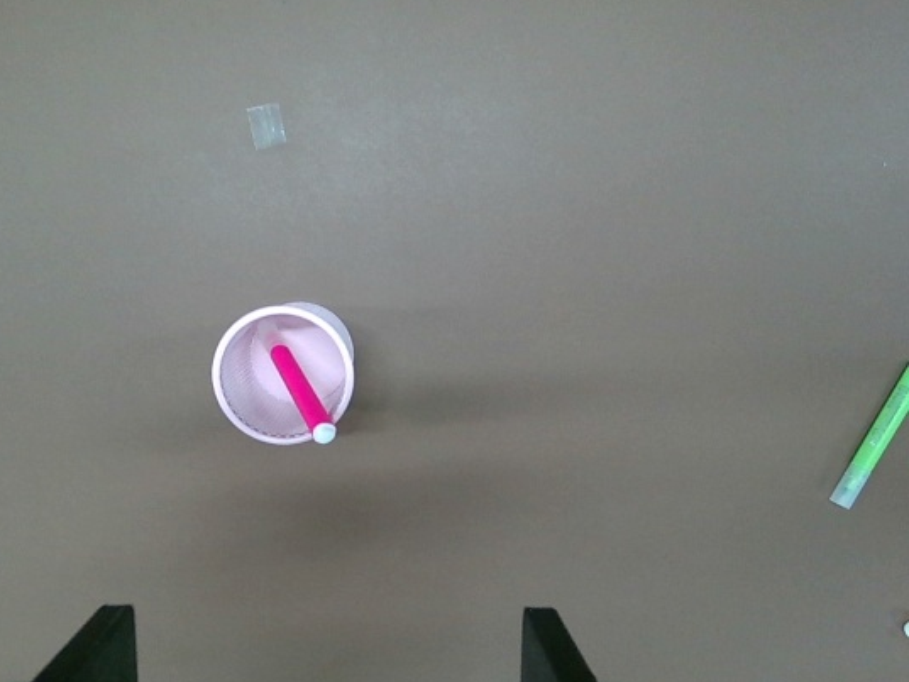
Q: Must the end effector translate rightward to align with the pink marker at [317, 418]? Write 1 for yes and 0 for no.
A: 0
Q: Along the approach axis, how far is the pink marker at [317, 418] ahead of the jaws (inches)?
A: 9.9 inches
